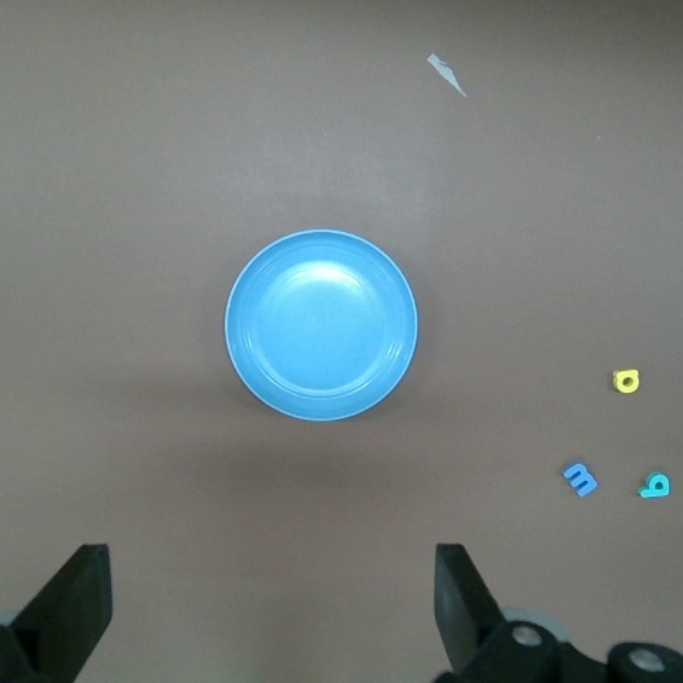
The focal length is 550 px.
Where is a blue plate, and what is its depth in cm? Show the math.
Pixel: (322, 316)
Edge pixels: (253, 393), (388, 258)
Apparent size = √((388 − 253)² + (393 − 258)²) = 191 px
True size ≈ 19.6 cm
Depth = focal length × true size ÷ apparent size = 550 × 19.6 ÷ 191 = 56.4 cm
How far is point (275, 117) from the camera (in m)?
0.56
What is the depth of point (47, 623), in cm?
11.4
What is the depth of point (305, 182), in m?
0.57
